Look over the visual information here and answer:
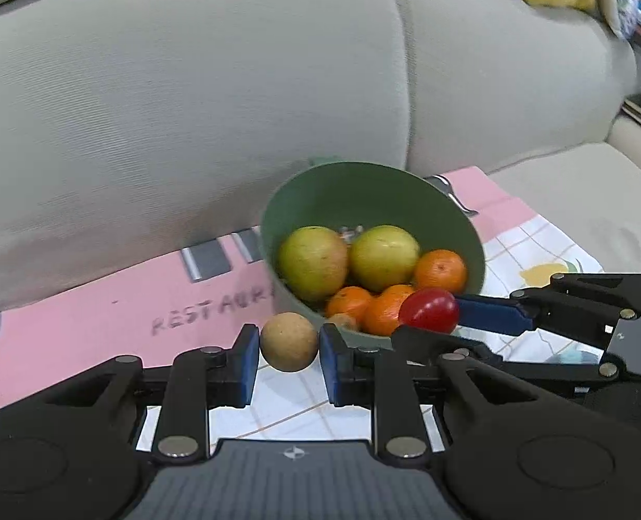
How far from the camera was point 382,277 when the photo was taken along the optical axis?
352 mm

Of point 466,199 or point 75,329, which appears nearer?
point 75,329

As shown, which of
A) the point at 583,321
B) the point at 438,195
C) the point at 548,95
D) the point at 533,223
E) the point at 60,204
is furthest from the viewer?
the point at 548,95

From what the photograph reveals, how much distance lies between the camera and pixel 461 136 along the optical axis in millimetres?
517

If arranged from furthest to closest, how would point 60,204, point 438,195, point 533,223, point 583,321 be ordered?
point 533,223 > point 438,195 > point 60,204 > point 583,321

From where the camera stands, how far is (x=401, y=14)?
39.5cm

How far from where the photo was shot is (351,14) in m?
0.365

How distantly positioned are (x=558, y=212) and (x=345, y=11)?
0.437 m

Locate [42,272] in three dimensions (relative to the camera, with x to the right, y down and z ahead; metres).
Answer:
(-0.282, 0.016, 0.322)

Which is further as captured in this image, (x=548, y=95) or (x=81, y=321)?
(x=548, y=95)

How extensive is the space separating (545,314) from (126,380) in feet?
0.586

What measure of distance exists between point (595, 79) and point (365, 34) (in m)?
0.674

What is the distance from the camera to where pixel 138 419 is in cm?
8.1

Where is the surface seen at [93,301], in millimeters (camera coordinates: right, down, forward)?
(-228, 44, 343)

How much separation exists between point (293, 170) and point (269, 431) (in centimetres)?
26.6

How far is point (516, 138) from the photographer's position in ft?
1.920

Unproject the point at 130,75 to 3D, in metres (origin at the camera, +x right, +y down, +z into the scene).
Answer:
(-0.169, -0.165, 0.289)

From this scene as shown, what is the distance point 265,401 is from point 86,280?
22.7 cm

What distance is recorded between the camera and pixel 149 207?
35.2cm

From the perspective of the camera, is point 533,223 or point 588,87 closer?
point 533,223

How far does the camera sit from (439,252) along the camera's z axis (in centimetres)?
33.6

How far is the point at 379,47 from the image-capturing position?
1.295 feet

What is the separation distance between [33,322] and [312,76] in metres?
0.393
